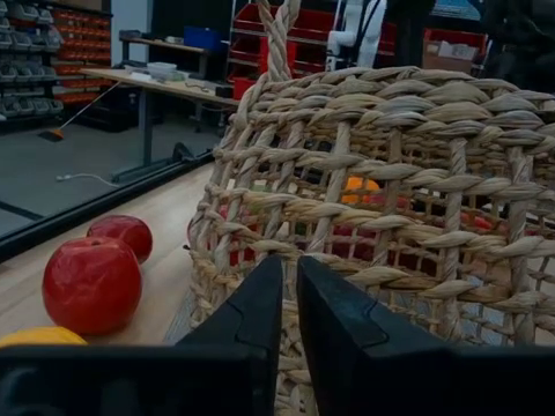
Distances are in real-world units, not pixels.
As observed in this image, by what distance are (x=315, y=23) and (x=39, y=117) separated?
2815 millimetres

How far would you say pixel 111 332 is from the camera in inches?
11.87

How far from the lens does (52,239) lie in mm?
407

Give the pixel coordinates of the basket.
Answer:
(409, 198)

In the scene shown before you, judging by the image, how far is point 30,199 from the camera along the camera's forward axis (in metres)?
2.12

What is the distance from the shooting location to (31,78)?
3106 millimetres

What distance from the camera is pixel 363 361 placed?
6.1cm

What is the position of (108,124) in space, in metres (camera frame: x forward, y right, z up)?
(3.673, -1.703, 0.841)

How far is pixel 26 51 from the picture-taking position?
306.2 cm

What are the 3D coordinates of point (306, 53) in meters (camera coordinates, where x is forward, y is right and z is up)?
(3.939, 0.303, 1.617)

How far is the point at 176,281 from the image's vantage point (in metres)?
0.38

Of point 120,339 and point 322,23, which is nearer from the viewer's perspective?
point 120,339

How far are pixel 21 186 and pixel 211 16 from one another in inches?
115.34

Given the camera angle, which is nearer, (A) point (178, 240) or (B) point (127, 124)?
(A) point (178, 240)

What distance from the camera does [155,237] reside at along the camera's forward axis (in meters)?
0.46

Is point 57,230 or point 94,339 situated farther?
point 57,230

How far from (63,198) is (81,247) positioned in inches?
87.41

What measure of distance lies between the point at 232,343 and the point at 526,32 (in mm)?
592
